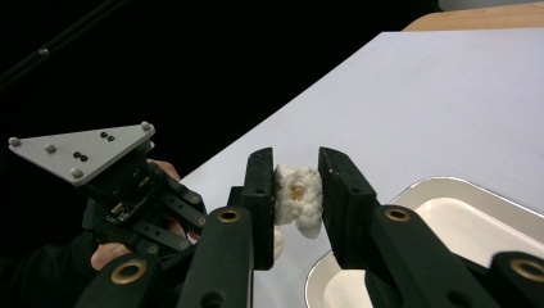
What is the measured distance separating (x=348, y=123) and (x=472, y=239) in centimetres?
21.2

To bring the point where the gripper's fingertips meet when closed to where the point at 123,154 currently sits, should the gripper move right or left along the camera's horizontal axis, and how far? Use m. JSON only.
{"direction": "left", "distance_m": 0.098}

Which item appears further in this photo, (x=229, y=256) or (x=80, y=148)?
(x=80, y=148)

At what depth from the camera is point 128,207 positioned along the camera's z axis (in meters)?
0.194

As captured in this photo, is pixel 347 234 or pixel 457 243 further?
pixel 457 243

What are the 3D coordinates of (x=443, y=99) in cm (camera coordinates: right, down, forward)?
(19.0, -6.0, 30.7)

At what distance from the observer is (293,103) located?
519 mm

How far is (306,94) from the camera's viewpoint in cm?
51.8

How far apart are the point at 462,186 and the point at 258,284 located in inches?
7.30

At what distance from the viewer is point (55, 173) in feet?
0.497

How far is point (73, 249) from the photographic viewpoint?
0.866 ft

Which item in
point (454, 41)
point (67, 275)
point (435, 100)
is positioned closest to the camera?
point (67, 275)

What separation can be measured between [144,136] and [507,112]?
0.303 m

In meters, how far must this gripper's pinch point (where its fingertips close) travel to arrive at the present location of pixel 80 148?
0.133

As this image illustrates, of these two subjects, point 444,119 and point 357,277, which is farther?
point 444,119

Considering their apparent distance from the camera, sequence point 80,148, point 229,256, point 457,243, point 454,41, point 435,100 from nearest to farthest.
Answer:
point 229,256 → point 80,148 → point 457,243 → point 435,100 → point 454,41

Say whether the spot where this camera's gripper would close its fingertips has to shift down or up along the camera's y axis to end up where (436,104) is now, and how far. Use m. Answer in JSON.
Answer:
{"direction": "up", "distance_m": 0.061}

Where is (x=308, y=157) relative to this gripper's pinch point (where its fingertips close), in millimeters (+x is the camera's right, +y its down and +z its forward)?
(39, -2, 250)

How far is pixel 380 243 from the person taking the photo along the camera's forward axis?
6.3 centimetres

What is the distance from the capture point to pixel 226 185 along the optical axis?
1.363 ft

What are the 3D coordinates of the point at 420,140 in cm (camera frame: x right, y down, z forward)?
(15.0, -1.3, 28.0)

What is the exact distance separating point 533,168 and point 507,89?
108mm

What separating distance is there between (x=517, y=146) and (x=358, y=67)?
1.013ft

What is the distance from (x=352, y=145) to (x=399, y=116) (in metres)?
0.065

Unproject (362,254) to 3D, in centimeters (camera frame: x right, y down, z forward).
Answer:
(2.5, 2.8, 7.6)

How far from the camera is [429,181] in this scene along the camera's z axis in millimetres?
218

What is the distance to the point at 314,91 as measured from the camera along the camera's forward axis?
0.507 metres
